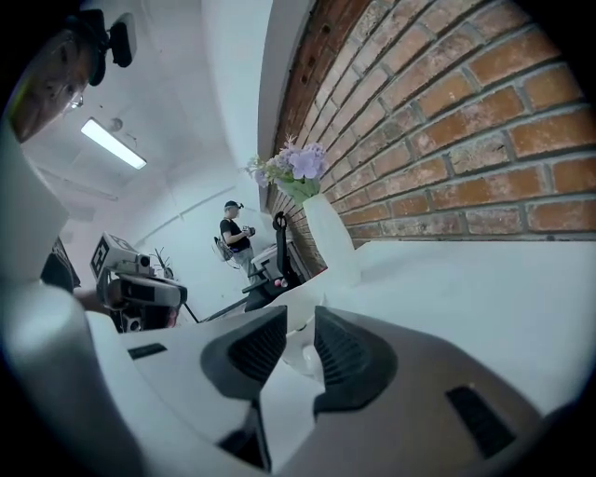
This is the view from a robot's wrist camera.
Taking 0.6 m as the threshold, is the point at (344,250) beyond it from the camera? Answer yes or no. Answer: no
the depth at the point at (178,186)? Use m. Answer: roughly 2.23 m
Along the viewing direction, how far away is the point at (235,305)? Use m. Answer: roughly 2.47 m
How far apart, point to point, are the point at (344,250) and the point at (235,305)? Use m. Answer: roughly 2.88 m
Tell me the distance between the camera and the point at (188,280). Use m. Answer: roughly 2.27 m
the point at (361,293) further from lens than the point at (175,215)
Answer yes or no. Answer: no
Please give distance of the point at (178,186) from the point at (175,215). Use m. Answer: roughly 0.59 m
